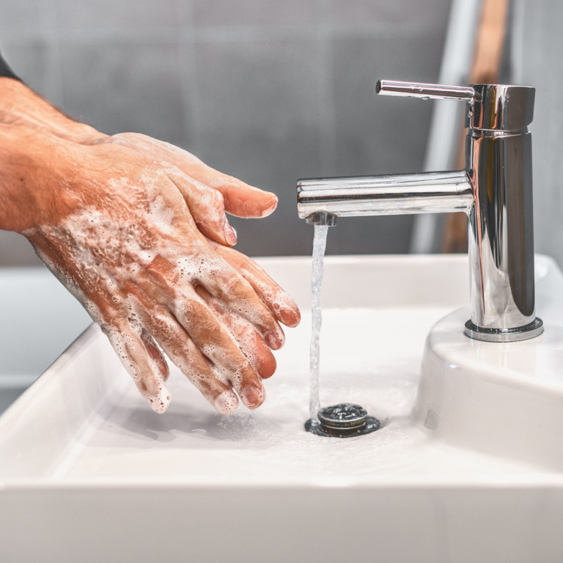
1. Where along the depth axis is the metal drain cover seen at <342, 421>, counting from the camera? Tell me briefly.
Somewhere near 74.5 centimetres.
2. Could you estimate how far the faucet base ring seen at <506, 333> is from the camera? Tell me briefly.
Around 72.9 centimetres.
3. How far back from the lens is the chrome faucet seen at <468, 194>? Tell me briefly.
The chrome faucet seen at <468, 194> sits about 71.6 centimetres away.
